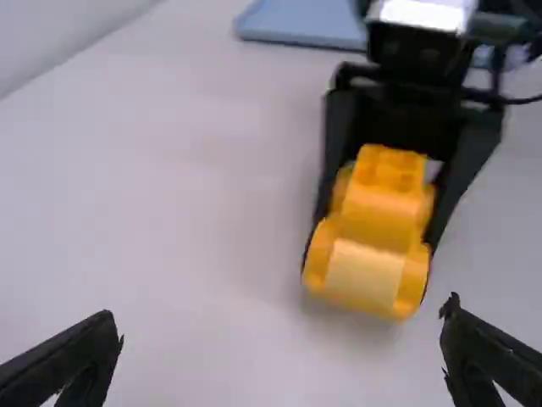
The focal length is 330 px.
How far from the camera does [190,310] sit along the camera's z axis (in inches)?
7.62

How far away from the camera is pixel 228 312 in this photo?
0.193 metres

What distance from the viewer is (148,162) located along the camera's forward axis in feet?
0.932

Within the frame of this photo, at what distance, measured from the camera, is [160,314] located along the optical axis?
0.629ft

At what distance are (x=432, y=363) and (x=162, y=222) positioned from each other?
0.629 ft

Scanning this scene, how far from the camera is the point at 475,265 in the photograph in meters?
0.214

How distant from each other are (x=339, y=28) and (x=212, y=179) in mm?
349

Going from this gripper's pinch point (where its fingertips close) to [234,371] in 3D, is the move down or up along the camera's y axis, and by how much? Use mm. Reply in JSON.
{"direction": "down", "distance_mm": 51}

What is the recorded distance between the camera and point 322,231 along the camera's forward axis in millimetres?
163

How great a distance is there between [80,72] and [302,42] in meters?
0.284

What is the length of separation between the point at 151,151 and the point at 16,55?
24.1 cm

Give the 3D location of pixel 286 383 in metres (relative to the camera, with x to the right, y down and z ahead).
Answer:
(0.004, 0.090, 0.167)

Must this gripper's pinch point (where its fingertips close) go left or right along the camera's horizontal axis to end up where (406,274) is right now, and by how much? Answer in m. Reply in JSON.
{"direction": "right", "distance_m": 0.058}

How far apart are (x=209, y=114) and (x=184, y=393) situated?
25.3 centimetres

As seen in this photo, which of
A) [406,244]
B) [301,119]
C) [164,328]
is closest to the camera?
[406,244]

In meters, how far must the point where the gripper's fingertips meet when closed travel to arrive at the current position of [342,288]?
0.068

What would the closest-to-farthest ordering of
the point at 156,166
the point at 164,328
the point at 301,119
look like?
the point at 164,328 < the point at 156,166 < the point at 301,119

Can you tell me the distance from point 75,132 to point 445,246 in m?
0.336

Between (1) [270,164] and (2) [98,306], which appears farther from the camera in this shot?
(1) [270,164]

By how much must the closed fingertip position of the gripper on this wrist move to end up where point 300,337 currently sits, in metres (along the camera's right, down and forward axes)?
(0.012, 0.038, 0.088)

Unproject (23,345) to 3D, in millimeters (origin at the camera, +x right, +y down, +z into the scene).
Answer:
(-140, 76, 180)

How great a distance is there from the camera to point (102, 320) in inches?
3.40

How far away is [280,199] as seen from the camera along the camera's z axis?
0.834 ft

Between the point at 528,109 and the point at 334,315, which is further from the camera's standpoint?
the point at 528,109

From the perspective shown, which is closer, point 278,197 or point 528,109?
point 278,197

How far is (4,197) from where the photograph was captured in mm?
255

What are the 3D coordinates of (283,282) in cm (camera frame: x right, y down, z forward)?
(0.3, 4.7, 20.6)
